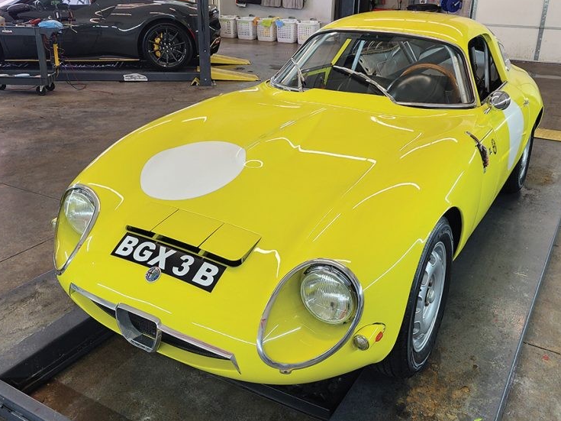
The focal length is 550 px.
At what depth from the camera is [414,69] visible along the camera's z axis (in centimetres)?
303

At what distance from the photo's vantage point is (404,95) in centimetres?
289

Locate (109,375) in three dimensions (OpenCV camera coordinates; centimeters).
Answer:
(-72, 69, 236)

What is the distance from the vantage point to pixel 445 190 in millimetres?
2116

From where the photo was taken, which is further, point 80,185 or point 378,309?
point 80,185

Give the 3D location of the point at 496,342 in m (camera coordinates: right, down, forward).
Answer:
(0.93, 0.57, 2.38)

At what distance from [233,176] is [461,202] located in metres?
0.94

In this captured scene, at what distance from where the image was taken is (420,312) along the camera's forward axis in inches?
83.6

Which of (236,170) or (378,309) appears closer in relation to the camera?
(378,309)

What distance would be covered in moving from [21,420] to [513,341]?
6.41 ft

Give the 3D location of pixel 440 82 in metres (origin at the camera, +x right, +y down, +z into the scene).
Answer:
(0.85, -0.68, 2.90)

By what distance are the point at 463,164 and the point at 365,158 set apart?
16.6 inches

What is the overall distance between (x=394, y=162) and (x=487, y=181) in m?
0.68

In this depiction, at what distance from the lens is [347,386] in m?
2.25

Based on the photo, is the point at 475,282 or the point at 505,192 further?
the point at 505,192

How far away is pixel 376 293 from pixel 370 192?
17.4 inches

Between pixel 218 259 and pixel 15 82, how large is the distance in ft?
22.7

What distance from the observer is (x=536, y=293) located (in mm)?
2744

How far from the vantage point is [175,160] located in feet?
7.91

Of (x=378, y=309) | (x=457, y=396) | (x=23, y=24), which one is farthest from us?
(x=23, y=24)

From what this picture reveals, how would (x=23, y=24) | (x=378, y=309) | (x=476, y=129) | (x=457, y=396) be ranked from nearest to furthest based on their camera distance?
(x=378, y=309)
(x=457, y=396)
(x=476, y=129)
(x=23, y=24)

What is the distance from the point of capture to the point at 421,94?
2.88m

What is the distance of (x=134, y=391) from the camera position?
7.45ft
